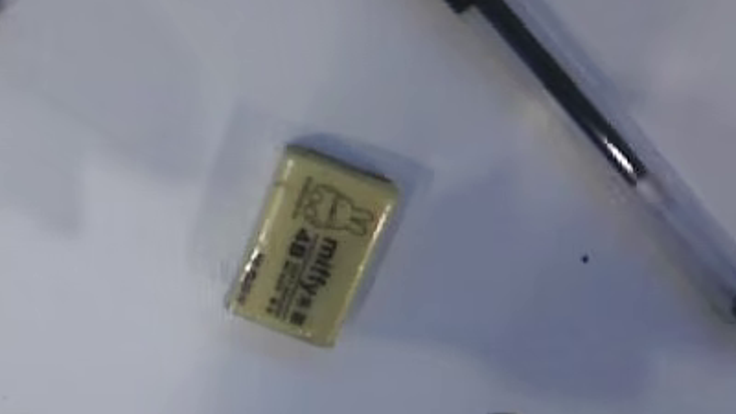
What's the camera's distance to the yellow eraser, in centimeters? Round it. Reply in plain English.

The camera sees the yellow eraser at a depth of 16 centimeters.

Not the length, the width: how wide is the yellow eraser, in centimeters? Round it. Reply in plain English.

The real width of the yellow eraser is roughly 2 centimeters.

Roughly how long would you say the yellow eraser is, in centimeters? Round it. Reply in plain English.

Physically, the yellow eraser is about 3 centimeters in length.

